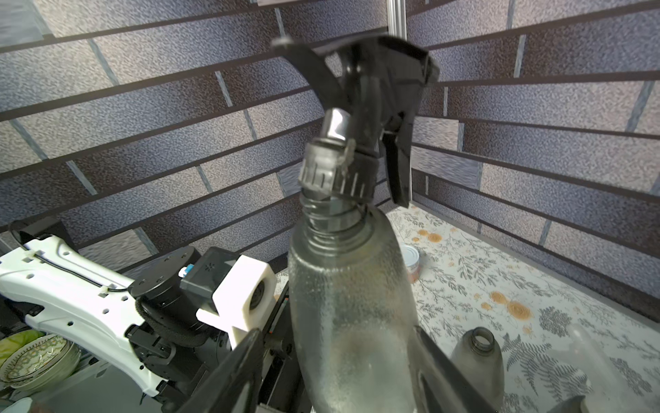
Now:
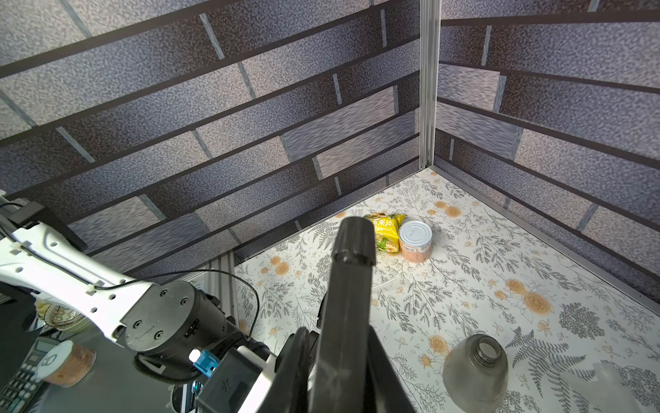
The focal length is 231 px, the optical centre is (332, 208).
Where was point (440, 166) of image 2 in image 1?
[418, 200]
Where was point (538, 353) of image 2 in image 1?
[527, 355]
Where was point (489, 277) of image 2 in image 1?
[474, 291]
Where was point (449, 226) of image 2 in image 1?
[433, 250]
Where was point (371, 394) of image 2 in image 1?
on the gripper
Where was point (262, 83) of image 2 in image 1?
[263, 127]
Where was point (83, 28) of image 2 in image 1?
[112, 78]
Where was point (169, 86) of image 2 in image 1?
[180, 127]
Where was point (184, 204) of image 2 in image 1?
[178, 238]
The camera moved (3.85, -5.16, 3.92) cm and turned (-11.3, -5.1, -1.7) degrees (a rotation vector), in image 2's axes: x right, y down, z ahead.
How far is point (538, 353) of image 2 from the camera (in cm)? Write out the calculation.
Same point in image 1: (527, 355)
Lens distortion: small, but non-square pixels can throw off triangulation
Depth by eye ≈ 38.9 cm
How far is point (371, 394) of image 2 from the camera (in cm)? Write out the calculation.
Same point in image 1: it moves with the camera, so can't triangulate
Depth by eye ≈ 6.7 cm
